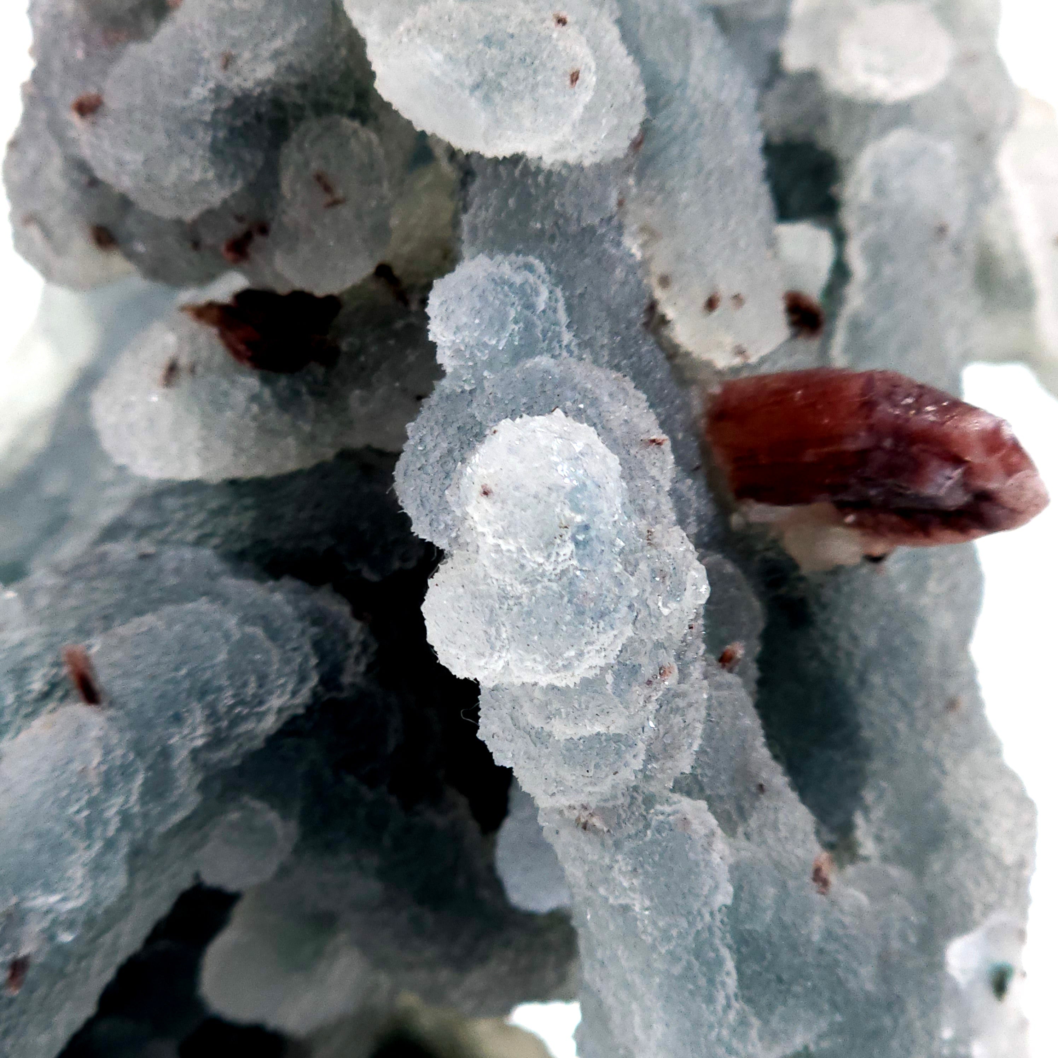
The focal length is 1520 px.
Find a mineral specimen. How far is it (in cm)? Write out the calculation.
Location: (871, 457)
Edges: (706, 425), (1045, 492)
Apparent span = √((1045 − 706)² + (492 − 425)²) = 346 px
Actual span ≈ 1.5 cm
Distance from the camera = focal length × actual span ÷ apparent span = 1520 × 1.5 ÷ 346 = 6.6 cm
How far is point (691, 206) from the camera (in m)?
0.068
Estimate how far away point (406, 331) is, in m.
0.073
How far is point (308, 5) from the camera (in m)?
0.066
